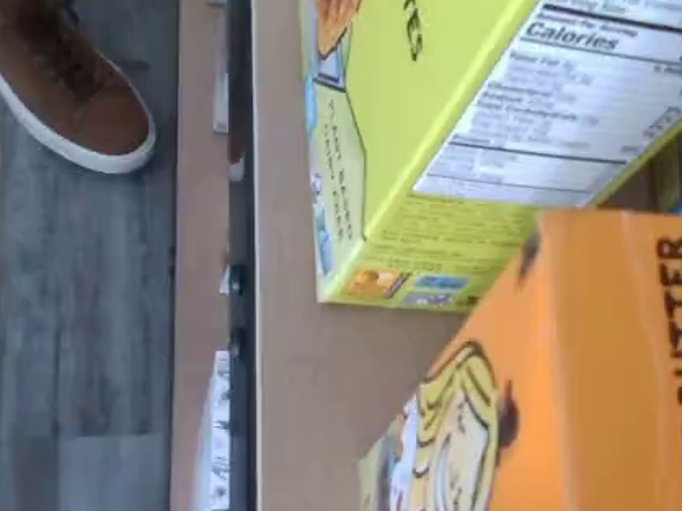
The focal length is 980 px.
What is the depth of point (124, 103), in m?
1.024
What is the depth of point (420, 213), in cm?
22.0
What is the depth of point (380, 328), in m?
0.273
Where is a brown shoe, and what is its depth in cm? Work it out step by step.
Pixel: (61, 87)
Endpoints: (4, 98), (73, 24)
Size in the image = √((73 − 4)² + (98 − 24)²) = 101 px
True size ≈ 10.3 cm
Depth = focal length × true size ÷ size in the image = 980 × 10.3 ÷ 101 = 99.9 cm
